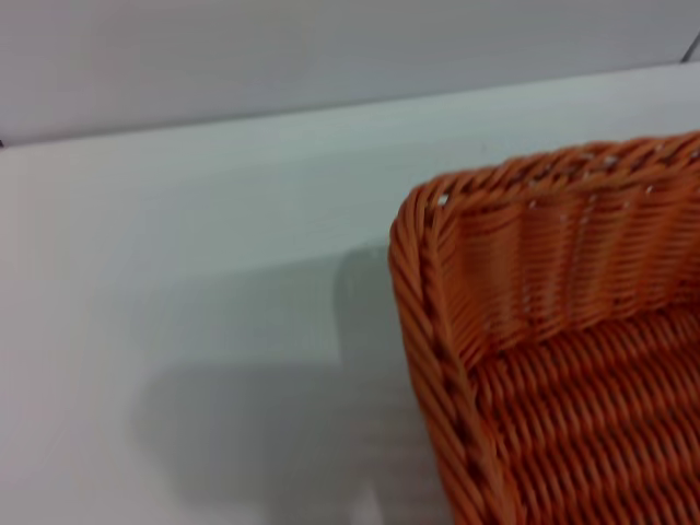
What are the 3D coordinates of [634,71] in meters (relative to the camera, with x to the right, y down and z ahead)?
(0.184, -0.122, 0.424)

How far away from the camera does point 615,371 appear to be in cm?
30.5

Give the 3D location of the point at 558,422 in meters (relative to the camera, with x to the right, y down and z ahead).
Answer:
(0.093, 0.068, 0.289)

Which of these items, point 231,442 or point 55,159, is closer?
point 231,442

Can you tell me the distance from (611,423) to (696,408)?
0.040 m

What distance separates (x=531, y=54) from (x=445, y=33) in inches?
2.43

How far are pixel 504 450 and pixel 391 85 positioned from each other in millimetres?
213

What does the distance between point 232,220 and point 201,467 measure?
0.125m

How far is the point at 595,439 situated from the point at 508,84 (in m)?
0.224

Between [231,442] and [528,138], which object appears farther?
[528,138]

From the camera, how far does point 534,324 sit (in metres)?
0.311

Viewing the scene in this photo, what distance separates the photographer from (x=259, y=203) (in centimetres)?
34.7

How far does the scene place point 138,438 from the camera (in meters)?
0.278

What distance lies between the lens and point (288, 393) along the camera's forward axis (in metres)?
0.293

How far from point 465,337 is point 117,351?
15.4 centimetres

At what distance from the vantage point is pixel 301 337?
308mm

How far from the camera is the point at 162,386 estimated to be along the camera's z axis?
291mm

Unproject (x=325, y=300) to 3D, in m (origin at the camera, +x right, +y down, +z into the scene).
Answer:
(-0.008, 0.017, 0.319)

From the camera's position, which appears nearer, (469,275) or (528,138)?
(469,275)

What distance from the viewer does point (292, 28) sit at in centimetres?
33.4

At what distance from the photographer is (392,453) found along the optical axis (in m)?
0.282
